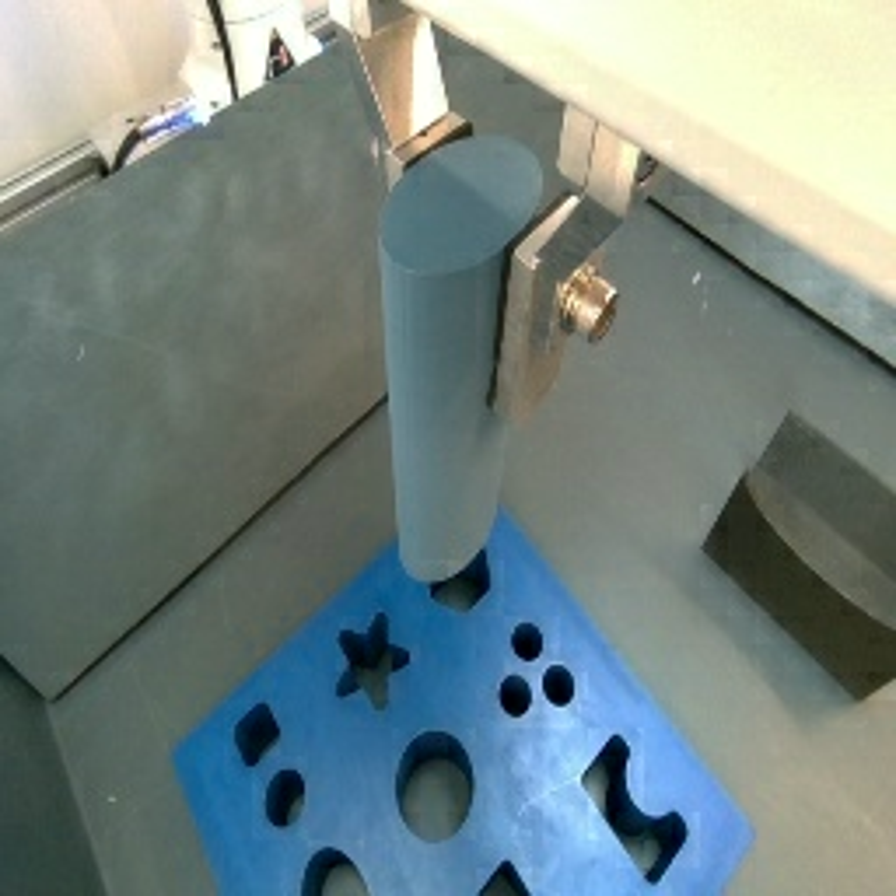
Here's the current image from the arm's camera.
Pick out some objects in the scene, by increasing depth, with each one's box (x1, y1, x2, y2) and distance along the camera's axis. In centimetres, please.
- blue shape sorter board: [175, 511, 752, 896], 29.8 cm
- dark gray curved block: [704, 416, 896, 700], 35.6 cm

